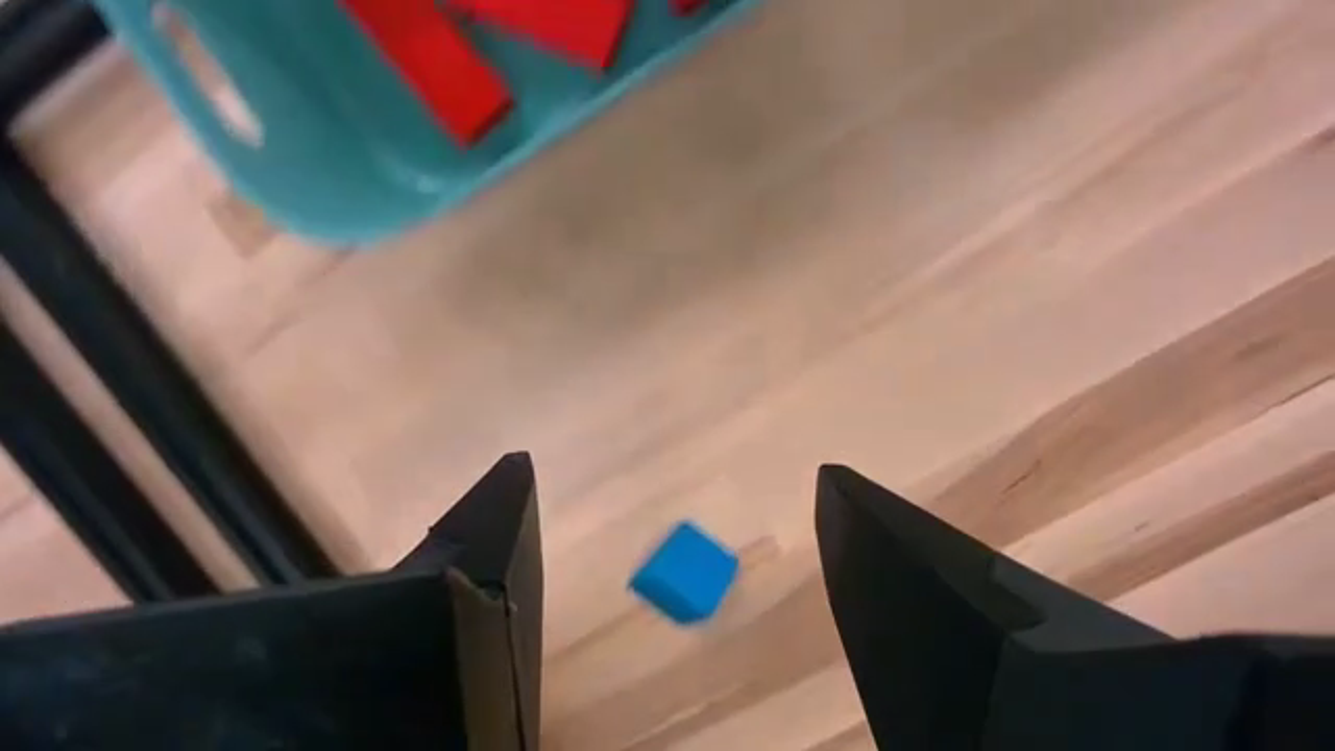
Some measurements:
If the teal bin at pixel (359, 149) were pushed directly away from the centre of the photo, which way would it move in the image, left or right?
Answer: Left
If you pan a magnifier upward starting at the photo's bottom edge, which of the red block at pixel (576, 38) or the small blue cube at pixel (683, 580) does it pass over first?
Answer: The small blue cube
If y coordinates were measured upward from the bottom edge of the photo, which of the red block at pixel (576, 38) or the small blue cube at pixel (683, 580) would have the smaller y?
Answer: The small blue cube
